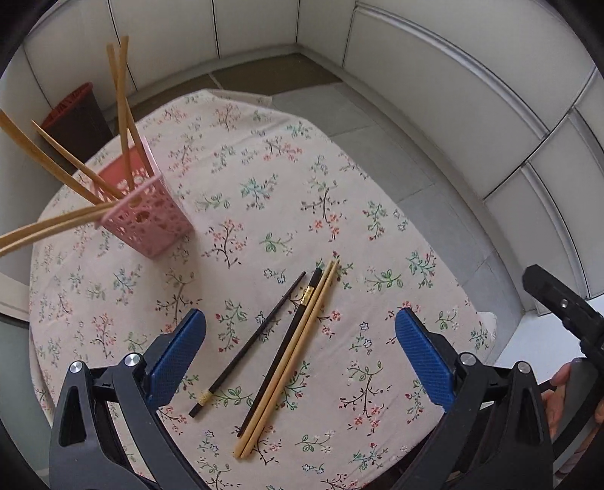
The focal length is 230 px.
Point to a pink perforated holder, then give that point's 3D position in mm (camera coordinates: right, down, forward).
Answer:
(150,219), at (-146, -27, 189)

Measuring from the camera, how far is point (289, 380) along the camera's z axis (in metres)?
0.20

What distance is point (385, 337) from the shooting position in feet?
0.73

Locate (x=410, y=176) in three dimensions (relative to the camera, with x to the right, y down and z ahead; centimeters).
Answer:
(33.8, -22.1, 65.2)

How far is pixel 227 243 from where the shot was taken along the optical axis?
0.25 m

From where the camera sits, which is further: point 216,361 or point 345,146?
point 345,146

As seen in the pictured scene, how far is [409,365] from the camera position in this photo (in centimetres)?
21.1

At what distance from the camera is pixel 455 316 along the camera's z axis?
0.23 meters

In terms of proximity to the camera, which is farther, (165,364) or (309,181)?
(309,181)

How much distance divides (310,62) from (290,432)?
1.33 metres

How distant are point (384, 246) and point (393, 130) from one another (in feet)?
2.22

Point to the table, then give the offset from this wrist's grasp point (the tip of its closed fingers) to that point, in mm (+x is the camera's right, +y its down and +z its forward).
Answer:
(350, 207), offset (58, -83, 146)

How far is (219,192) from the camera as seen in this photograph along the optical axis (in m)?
0.27

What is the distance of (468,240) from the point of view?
1.921 ft

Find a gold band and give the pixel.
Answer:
(307, 296)

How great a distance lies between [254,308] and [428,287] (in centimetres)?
20.0

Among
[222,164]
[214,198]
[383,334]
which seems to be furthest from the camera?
[222,164]

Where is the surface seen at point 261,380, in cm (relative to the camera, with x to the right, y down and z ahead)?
(-4.0, 13.1, 19.9)

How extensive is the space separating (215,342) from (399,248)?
23.0cm

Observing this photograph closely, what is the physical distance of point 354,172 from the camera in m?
0.30
